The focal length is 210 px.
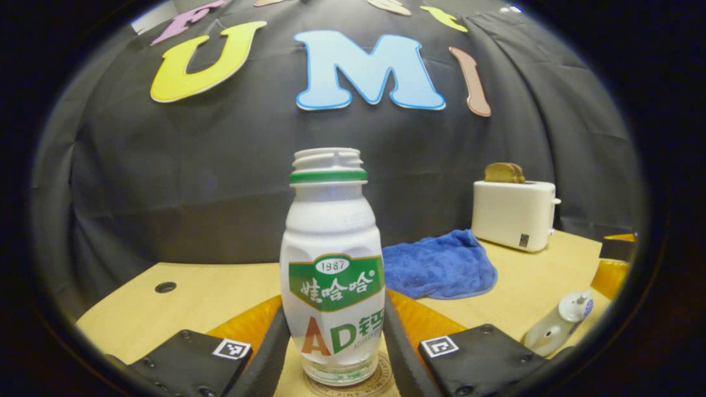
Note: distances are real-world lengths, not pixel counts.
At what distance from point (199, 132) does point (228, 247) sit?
0.906ft

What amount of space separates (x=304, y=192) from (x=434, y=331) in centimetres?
10.3

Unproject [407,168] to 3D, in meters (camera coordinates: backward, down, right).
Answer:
(-0.420, -0.071, 0.118)

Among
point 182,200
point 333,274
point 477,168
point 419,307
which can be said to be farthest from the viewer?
point 477,168

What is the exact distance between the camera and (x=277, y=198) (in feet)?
1.167

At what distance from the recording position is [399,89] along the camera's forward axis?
1.251ft

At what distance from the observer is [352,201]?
0.092 metres

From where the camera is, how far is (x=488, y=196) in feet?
1.451

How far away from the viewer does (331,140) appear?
36.3 centimetres

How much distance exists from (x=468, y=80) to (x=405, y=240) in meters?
0.587

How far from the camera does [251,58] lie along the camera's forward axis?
0.938ft

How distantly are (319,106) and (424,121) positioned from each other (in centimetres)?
23.9

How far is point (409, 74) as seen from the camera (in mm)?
383

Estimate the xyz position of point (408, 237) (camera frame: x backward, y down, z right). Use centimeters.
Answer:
(-45.4, 10.2, 13.0)

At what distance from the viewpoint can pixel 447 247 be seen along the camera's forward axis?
1.268 ft

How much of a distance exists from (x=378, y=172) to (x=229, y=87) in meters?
0.365

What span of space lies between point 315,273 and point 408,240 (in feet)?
1.350

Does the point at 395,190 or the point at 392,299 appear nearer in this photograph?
the point at 392,299

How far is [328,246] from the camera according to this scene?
0.081 m

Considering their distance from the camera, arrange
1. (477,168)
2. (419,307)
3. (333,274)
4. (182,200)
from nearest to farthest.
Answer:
(333,274)
(419,307)
(182,200)
(477,168)

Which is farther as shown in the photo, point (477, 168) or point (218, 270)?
point (477, 168)

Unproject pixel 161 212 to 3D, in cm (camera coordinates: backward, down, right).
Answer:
(-28.9, 3.3, -40.5)

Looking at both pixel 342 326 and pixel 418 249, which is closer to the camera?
pixel 342 326
